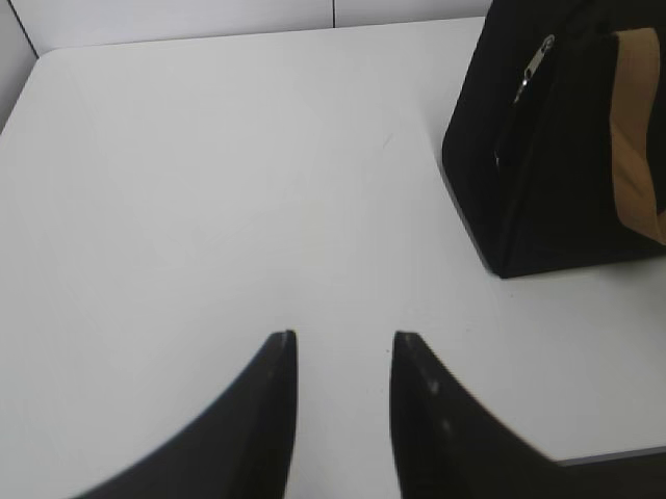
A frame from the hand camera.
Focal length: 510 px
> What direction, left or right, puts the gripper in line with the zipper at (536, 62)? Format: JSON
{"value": "right"}
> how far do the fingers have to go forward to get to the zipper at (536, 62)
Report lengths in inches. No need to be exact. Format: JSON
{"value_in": 10}
